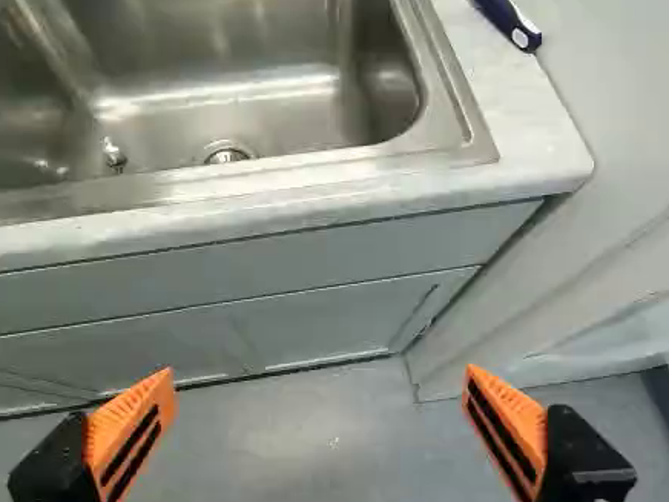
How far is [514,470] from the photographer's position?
12.9cm

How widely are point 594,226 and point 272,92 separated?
0.57 m

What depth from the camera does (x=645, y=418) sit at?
113.3cm

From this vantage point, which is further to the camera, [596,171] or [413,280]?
[413,280]

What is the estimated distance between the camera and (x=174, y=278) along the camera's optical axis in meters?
0.43

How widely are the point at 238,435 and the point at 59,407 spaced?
0.55m

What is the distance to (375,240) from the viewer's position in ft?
1.43

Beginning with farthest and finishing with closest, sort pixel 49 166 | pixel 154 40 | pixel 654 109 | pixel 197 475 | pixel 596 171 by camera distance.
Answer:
pixel 197 475 → pixel 154 40 → pixel 49 166 → pixel 596 171 → pixel 654 109

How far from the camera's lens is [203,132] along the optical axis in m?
0.68

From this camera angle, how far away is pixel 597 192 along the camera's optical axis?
39.3cm

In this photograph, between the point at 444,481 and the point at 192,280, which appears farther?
the point at 444,481

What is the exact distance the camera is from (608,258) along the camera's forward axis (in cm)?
38.9

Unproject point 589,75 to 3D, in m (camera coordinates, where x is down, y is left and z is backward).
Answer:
(-0.170, -0.250, -0.390)

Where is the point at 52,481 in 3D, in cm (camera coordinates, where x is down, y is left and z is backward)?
(6.8, 8.4, -9.7)

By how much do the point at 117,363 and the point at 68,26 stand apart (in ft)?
1.97

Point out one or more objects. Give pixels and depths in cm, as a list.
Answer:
- sink [226, 40]: 68.3 cm

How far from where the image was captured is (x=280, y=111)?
712 millimetres

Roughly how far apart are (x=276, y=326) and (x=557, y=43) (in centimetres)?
55.9
